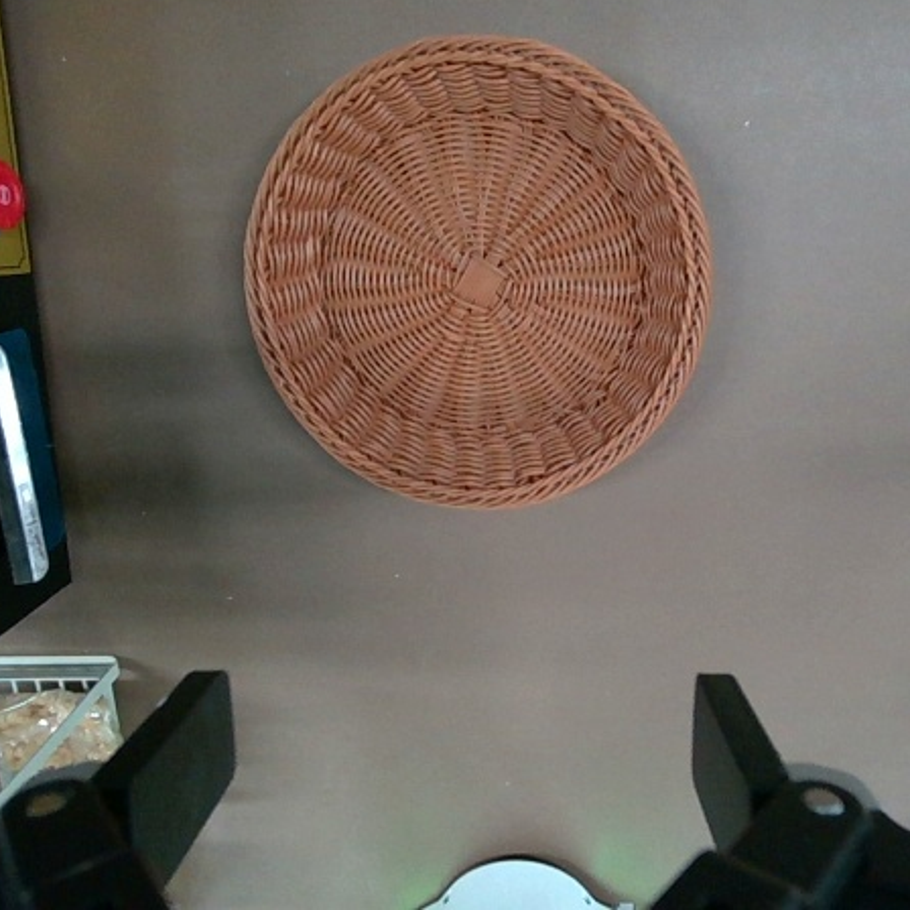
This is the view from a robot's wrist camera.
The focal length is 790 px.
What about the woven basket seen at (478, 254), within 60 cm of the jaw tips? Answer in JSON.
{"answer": true}
